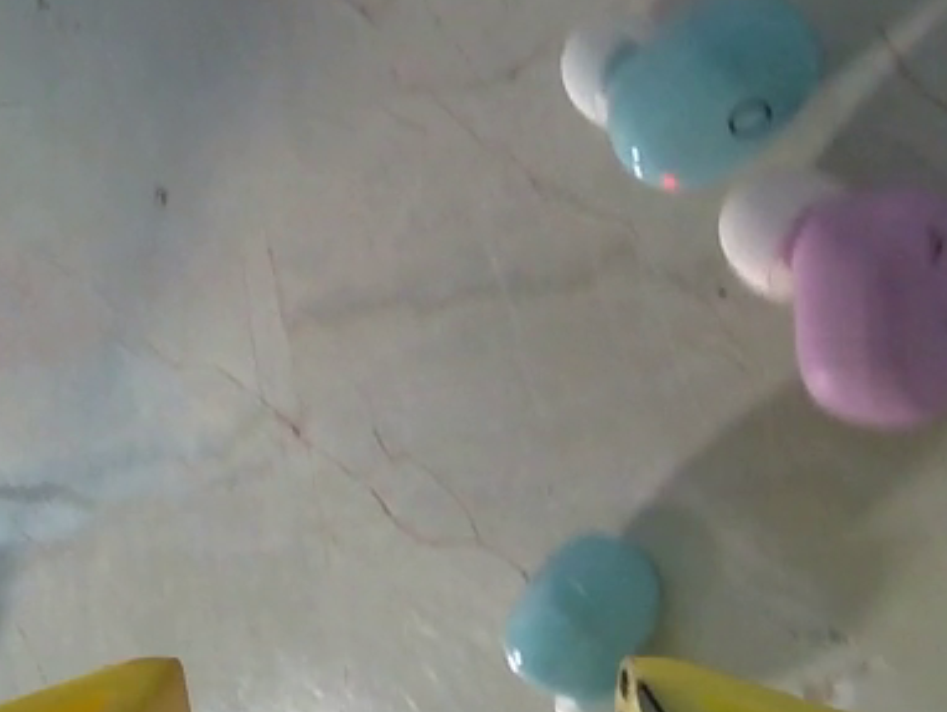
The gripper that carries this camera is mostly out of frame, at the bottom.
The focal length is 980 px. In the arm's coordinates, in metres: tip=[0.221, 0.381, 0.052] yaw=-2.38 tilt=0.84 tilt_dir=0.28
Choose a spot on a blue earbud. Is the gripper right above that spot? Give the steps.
Blue earbud: pixel (583, 616)
Spot straight below the gripper: (566, 625)
Error right in the picture ≈ 0.002 m
Error up in the picture ≈ 0.001 m
Picture right, in the arm's axes = (cos(yaw), sin(yaw)) = (cos(-2.38), sin(-2.38)) = (-0.724, -0.690)
Picture up, in the arm's axes = (-sin(yaw), cos(yaw)) = (0.690, -0.724)
Move = error right × picture right + error up × picture up = 0.002 × (-0.724, -0.690) + 0.001 × (0.690, -0.724) = (-0.001, -0.002) m
Target = tip + move = (0.221, 0.381) + (-0.001, -0.002) = (0.220, 0.379) m
Distance to move = √((-0.001)² + (-0.002)²) = 0.002 m
Lined up (within 0.02 m)? 0.002 < 0.02, so yes
